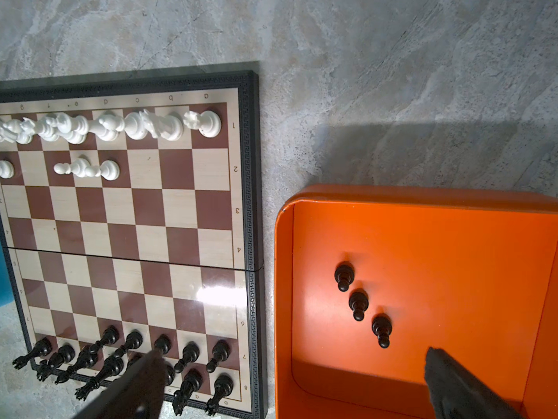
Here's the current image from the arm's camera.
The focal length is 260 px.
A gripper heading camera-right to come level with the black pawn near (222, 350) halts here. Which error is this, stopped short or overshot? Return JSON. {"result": "overshot"}
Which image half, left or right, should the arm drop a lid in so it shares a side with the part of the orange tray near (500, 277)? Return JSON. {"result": "right"}
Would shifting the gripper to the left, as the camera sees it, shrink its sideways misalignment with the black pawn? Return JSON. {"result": "yes"}
